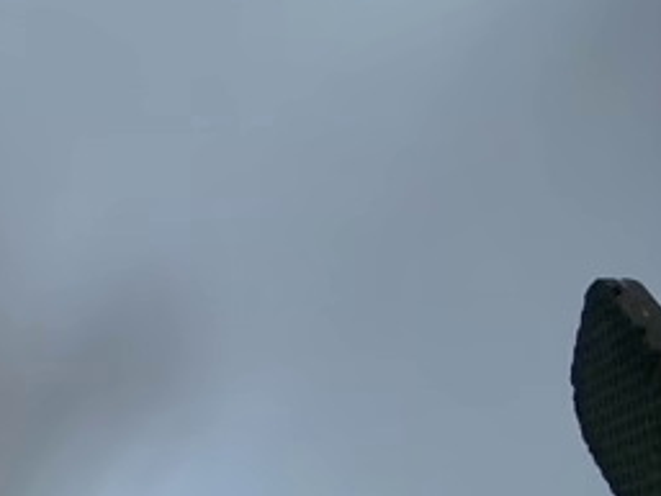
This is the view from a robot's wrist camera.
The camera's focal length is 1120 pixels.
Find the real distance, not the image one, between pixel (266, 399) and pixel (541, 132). 14.7cm
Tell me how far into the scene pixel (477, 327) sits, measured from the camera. 41.7cm
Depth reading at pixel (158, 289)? 36.7cm
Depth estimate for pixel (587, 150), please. 44.3cm
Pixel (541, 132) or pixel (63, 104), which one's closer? pixel (63, 104)
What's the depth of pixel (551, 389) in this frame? 42.8cm
